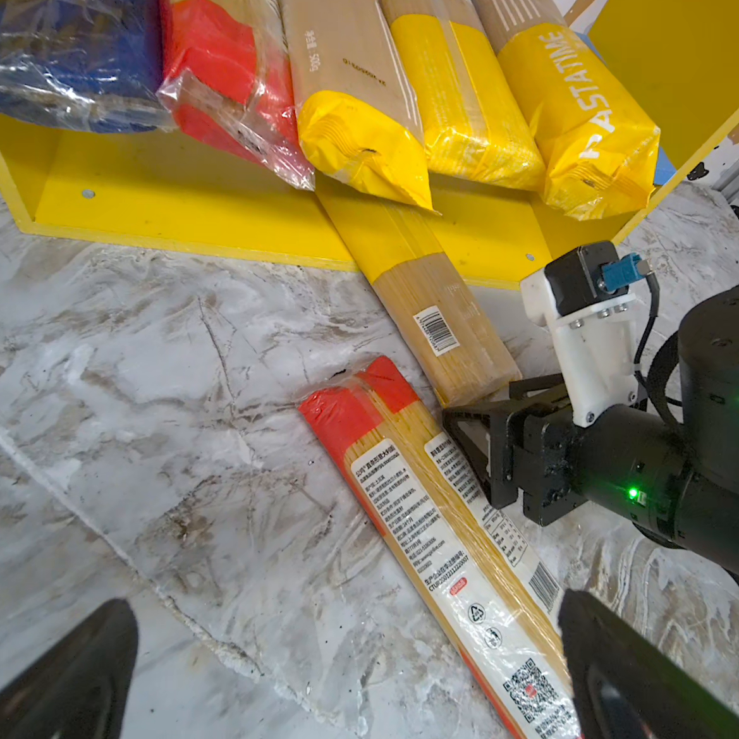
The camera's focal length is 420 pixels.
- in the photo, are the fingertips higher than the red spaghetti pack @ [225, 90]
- no
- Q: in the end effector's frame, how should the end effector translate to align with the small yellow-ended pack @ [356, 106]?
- right: 0.2in; up: 4.2in
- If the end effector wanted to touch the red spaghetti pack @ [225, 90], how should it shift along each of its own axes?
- left: 2.2in; up: 4.4in; forward: 6.8in
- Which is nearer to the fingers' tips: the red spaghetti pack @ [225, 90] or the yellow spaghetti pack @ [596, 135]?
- the red spaghetti pack
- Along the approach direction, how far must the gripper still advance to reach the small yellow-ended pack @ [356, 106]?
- 6.7in
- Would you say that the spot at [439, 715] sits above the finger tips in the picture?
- no
